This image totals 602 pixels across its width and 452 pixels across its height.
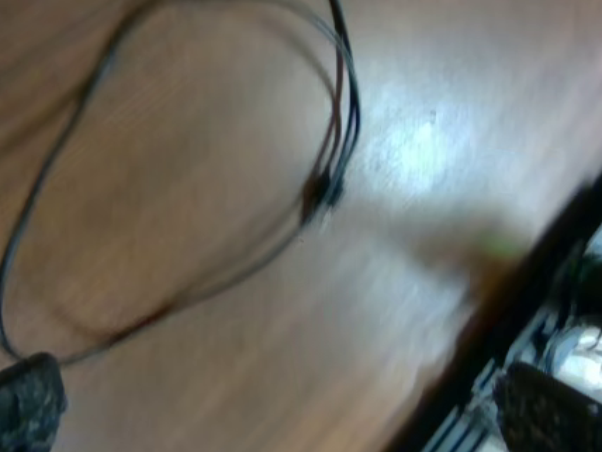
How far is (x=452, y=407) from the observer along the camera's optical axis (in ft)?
1.155

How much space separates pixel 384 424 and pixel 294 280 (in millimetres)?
145

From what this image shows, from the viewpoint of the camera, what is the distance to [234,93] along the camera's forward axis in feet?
0.788

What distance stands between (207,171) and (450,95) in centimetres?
17.8

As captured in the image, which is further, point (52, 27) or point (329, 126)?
point (329, 126)

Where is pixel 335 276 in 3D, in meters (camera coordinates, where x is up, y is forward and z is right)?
(-0.032, 0.294, 0.022)

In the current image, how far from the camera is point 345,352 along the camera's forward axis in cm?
30.9

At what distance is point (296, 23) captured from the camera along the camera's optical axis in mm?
249

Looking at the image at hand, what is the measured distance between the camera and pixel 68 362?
224 millimetres

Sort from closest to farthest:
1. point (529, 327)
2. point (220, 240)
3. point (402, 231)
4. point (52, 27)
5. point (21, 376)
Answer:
point (21, 376) < point (52, 27) < point (220, 240) < point (402, 231) < point (529, 327)

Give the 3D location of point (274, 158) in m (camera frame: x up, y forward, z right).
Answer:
(0.038, 0.258, -0.015)

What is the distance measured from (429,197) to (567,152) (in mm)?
157

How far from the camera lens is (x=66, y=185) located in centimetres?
21.0

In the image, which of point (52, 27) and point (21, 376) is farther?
point (52, 27)

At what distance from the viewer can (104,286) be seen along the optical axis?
226mm

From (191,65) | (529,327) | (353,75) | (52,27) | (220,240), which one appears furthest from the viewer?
(529,327)

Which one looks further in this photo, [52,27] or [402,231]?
[402,231]

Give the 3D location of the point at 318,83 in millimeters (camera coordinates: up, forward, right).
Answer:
(82, 263, 10)

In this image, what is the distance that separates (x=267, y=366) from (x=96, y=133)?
16.6cm

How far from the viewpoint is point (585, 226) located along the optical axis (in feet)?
1.297

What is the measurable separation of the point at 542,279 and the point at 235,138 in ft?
0.935

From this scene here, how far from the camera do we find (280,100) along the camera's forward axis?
0.253m

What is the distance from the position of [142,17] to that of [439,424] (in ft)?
1.104
